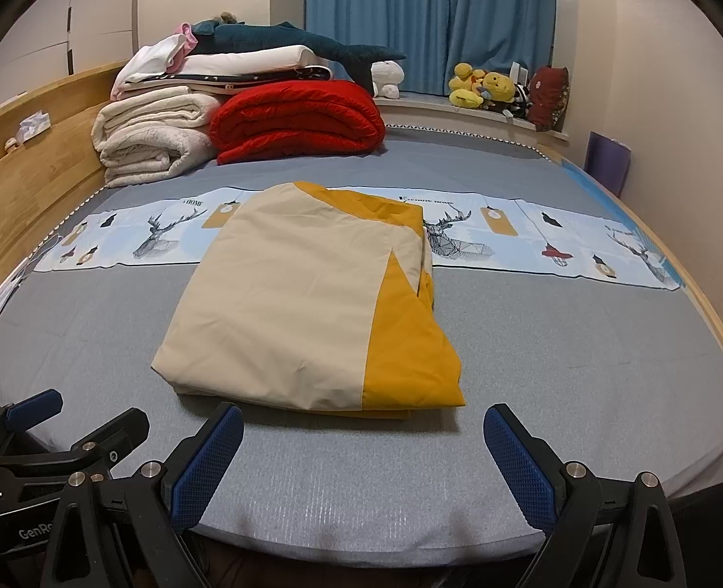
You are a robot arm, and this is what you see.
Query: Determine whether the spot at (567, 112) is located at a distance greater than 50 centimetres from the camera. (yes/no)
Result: yes
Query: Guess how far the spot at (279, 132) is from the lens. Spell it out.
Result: eighty-six centimetres
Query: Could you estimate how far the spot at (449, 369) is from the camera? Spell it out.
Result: twenty-five centimetres
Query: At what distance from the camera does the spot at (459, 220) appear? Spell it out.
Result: sixty centimetres
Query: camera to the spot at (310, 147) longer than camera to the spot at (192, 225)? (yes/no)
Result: yes
